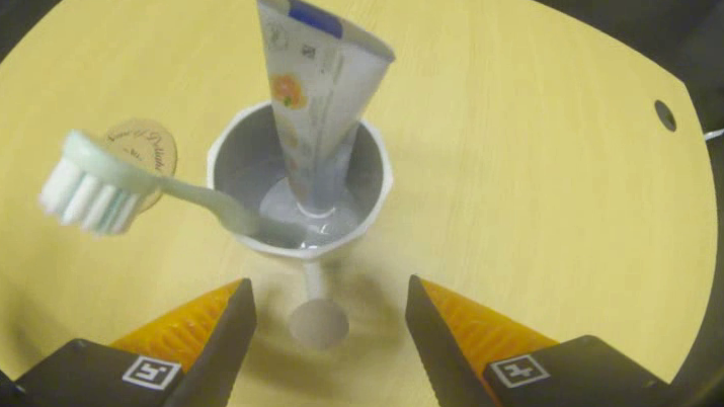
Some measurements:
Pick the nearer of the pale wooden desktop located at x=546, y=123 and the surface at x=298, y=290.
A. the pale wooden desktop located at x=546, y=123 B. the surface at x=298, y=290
B
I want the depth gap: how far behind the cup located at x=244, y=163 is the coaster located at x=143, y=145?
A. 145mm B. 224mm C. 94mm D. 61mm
D
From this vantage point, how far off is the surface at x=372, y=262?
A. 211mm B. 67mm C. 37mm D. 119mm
A
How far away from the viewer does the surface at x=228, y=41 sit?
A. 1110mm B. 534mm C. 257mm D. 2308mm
C
